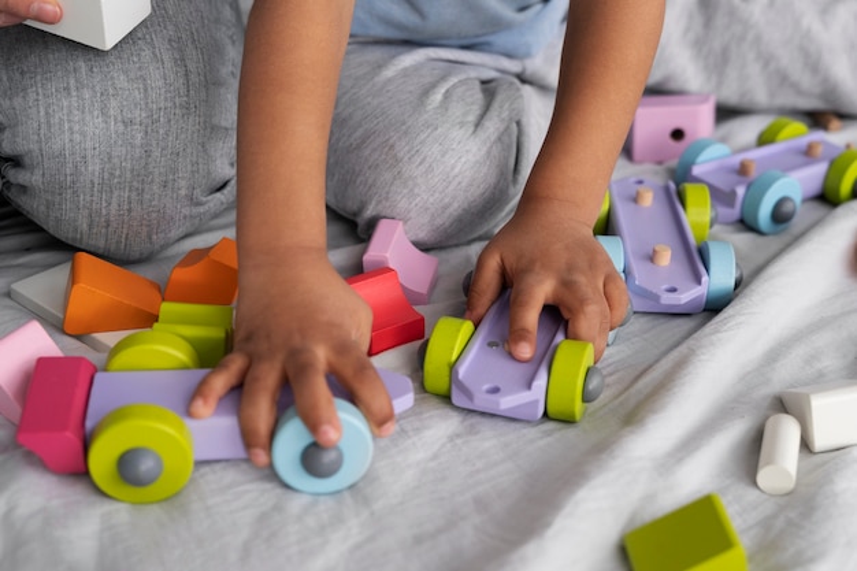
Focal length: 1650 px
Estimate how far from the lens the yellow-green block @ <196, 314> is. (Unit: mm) The yellow-green block @ <196, 314> sits about 764 millimetres away.
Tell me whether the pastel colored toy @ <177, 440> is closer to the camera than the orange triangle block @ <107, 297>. Yes
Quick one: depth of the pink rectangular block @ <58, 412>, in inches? 26.4 inches from the camera.
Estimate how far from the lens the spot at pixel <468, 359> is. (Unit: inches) Depth: 28.8 inches.
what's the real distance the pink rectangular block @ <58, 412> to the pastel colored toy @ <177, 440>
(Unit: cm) Roughly 5.2 centimetres in a straight line.
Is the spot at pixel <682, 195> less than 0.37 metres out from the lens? No
